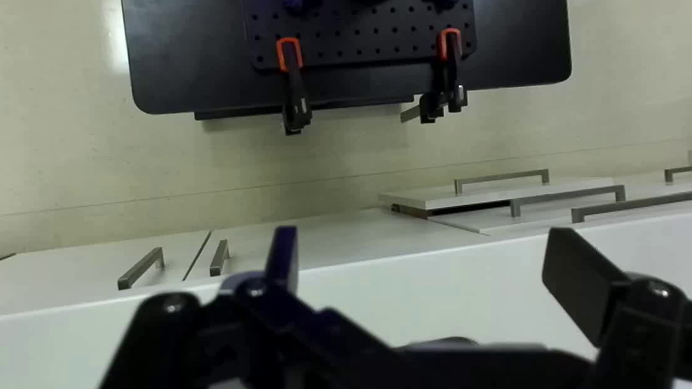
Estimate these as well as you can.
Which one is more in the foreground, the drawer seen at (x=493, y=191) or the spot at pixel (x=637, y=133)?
The nearer one is the drawer seen at (x=493, y=191).
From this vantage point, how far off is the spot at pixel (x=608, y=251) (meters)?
Estimated at 0.564 m.
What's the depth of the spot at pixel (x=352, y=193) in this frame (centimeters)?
The camera is 126.0 cm from the spot at pixel (x=352, y=193).
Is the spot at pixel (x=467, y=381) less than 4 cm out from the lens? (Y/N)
N
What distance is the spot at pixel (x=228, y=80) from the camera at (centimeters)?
I'd estimate 57.5 cm.
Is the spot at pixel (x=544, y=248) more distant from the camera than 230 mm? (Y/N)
Y
